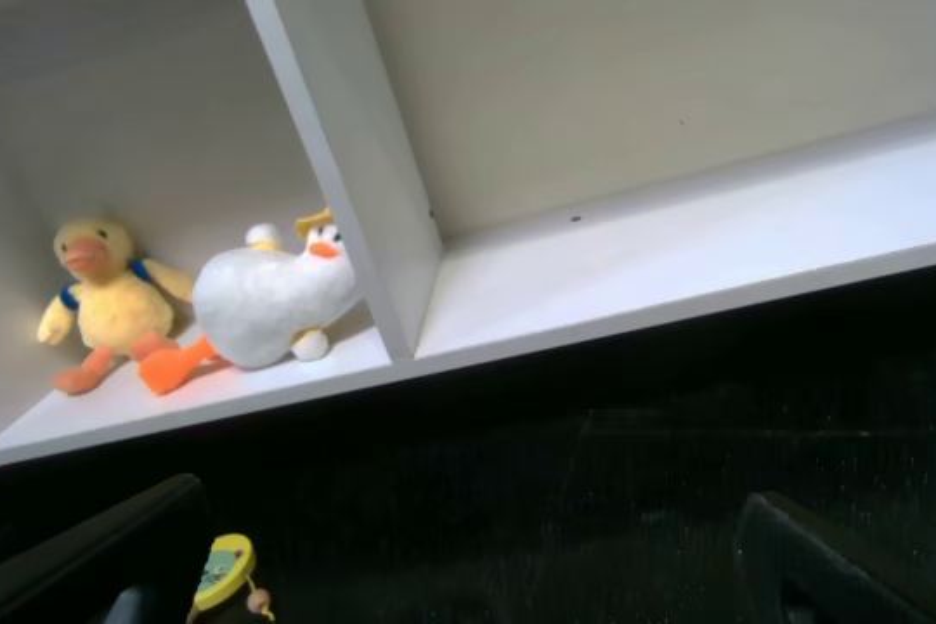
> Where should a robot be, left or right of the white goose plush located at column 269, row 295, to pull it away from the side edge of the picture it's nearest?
Right.
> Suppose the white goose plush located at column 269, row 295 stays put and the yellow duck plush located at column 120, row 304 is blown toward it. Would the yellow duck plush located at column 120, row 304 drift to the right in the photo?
Yes.
